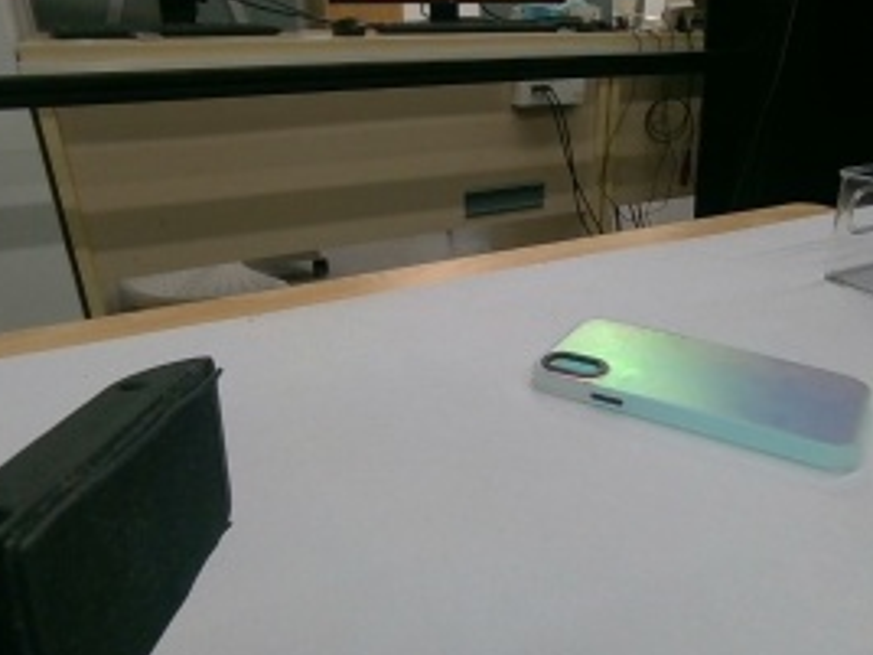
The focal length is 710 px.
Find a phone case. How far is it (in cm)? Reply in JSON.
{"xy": [786, 408], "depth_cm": 30.3}
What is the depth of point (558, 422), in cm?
31.3
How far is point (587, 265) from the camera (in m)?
0.505
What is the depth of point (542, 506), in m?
0.259
